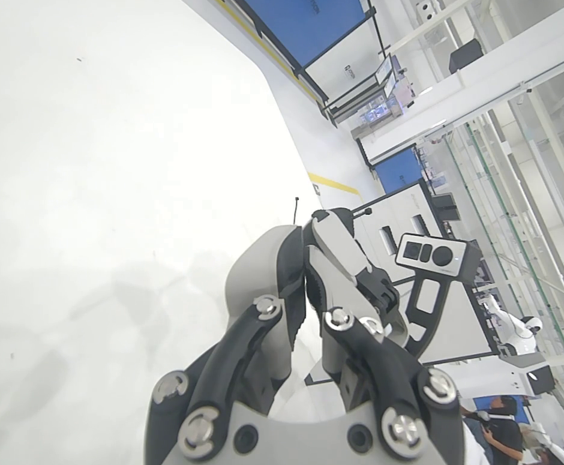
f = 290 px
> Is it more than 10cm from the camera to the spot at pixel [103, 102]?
Yes
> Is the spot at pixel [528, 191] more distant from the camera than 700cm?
No
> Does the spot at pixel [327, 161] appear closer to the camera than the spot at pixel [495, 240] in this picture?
Yes
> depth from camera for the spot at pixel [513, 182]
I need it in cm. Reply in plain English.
The spot at pixel [513, 182] sits about 393cm away.
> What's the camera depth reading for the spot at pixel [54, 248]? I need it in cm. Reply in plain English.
Around 17cm.
